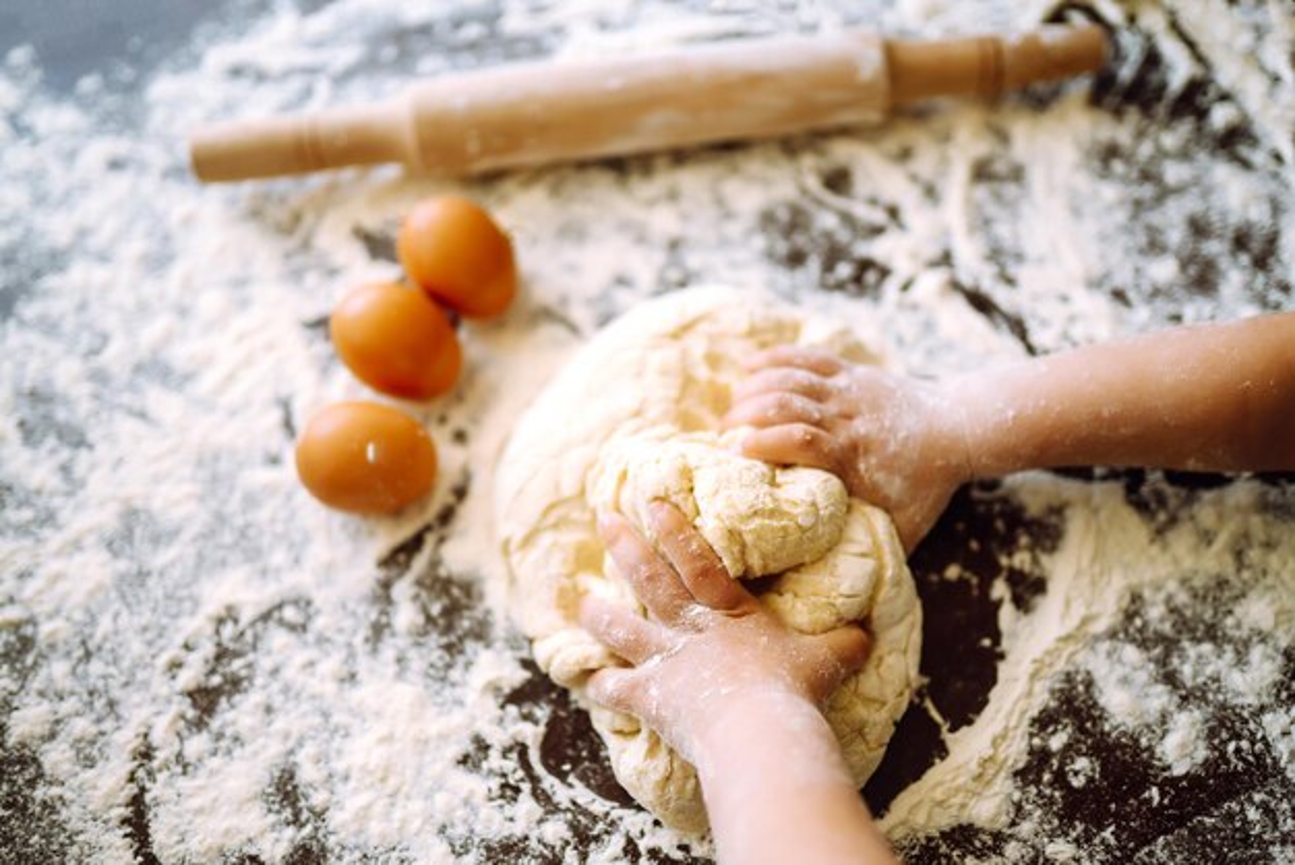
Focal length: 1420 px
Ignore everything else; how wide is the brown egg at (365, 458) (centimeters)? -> Close to 4.3 cm.
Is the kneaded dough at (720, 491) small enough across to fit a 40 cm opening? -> yes
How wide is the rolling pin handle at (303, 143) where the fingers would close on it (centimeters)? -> The rolling pin handle at (303, 143): about 2.5 cm.
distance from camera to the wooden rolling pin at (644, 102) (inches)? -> I'd say 24.4 in.
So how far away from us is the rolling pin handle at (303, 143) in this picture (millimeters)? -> Looks like 620 mm.
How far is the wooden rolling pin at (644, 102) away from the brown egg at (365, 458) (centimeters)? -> roughly 20.0 cm
